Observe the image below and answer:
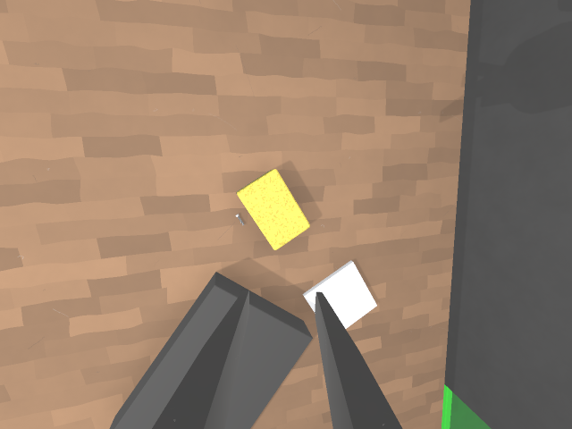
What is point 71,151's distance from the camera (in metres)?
0.292

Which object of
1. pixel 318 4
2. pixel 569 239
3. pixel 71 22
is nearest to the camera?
pixel 71 22

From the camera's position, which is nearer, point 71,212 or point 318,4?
point 71,212

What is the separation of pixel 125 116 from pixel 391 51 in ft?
1.241

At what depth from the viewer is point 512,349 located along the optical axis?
0.492m

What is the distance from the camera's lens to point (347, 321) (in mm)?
412

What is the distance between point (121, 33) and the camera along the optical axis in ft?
0.937

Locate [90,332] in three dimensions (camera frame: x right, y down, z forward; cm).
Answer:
(-25.8, 15.5, 32.7)

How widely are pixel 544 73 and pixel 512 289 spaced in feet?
1.264

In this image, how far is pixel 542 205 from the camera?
1.398 ft

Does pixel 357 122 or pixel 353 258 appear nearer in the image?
pixel 357 122

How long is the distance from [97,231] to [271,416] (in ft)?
1.289

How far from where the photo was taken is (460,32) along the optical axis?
1.276 feet

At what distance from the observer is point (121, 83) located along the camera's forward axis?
0.962ft

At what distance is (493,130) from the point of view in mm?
491

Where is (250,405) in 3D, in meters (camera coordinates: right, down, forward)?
(-0.050, 0.268, 0.348)

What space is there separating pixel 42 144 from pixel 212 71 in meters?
0.213
